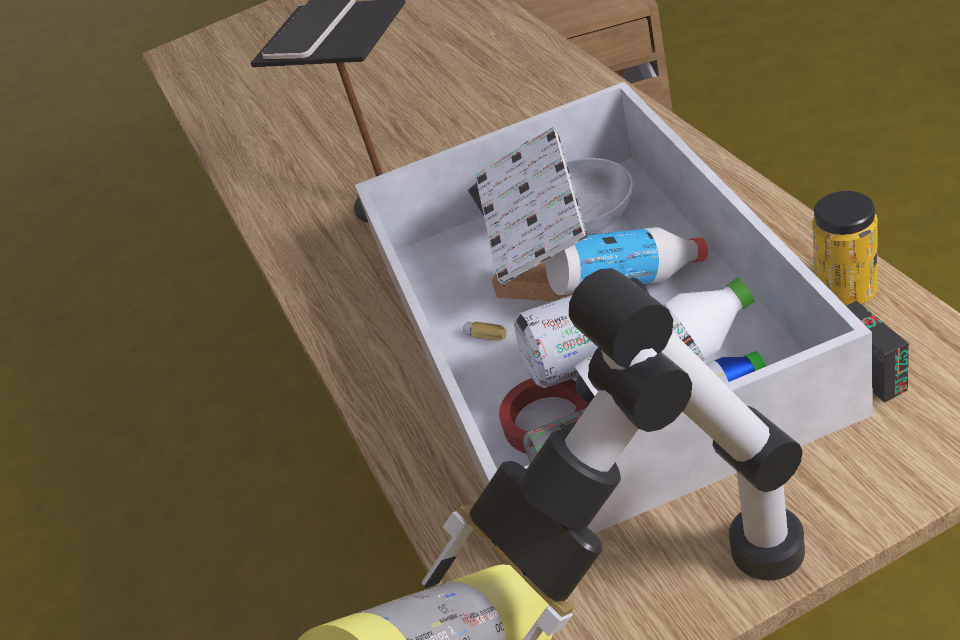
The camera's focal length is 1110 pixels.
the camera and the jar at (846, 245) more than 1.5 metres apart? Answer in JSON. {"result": false}
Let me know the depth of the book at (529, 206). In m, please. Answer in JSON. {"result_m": 1.35}
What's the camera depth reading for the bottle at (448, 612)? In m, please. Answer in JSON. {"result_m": 0.83}
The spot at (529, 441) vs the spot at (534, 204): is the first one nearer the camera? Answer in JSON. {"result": true}
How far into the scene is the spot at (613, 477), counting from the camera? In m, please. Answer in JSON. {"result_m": 0.82}
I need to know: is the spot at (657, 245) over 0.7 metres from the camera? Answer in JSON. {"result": true}
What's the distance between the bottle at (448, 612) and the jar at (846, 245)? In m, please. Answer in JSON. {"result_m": 0.65}
